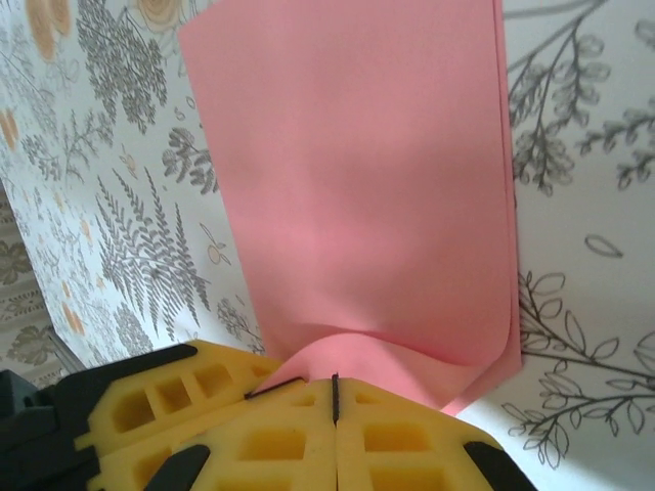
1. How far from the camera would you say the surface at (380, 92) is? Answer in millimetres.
Roughly 87 mm from the viewpoint.
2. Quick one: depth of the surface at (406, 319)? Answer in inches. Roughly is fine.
It's roughly 4 in from the lens.
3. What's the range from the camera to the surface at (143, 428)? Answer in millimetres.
106 mm from the camera.
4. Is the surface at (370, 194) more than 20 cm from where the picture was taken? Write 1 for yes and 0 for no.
0
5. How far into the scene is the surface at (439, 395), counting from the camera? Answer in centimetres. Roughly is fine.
Somewhere near 10 cm.
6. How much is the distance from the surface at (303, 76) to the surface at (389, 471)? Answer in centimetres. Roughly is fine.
Roughly 9 cm.
